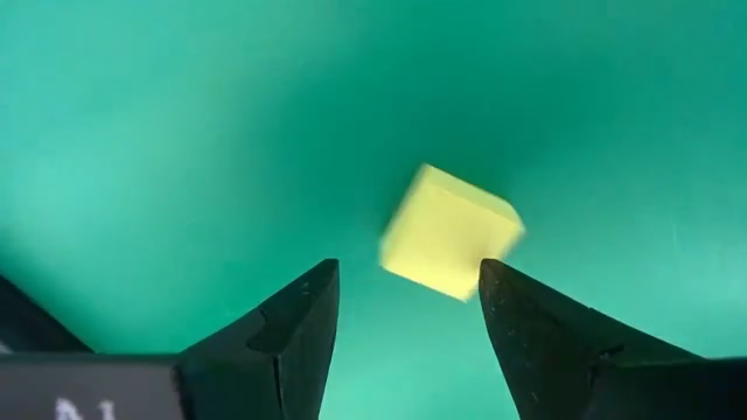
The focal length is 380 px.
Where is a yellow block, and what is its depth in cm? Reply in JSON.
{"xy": [455, 226], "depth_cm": 10.7}
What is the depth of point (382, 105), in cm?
10.0
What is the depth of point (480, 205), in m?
0.10
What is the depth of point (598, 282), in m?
0.12
